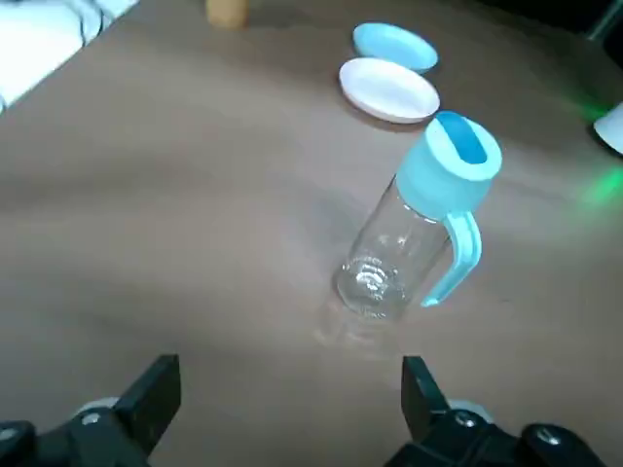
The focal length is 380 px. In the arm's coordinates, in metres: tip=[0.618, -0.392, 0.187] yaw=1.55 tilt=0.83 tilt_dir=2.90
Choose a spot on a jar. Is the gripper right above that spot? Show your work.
Jar: pixel (394, 252)
Spot straight below the gripper: (253, 446)
Gap right in the image ≈ 0.098 m
Gap up in the image ≈ 0.136 m
Image right, in the arm's axes = (cos(yaw), sin(yaw)) = (cos(1.55), sin(1.55)) = (0.021, 1.000)
Image up, in the arm's axes = (-sin(yaw), cos(yaw)) = (-1.000, 0.021)
Move = gap right × image right + gap up × image up = 0.098 × (0.021, 1.000) + 0.136 × (-1.000, 0.021) = (-0.134, 0.101) m
Goal = tip + move = (0.618, -0.392) + (-0.134, 0.101) = (0.484, -0.291) m
Distance to move = √((-0.134)² + 0.101²) = 0.168 m
Lined up (within 0.02 m)? 0.168 ≥ 0.02, so no
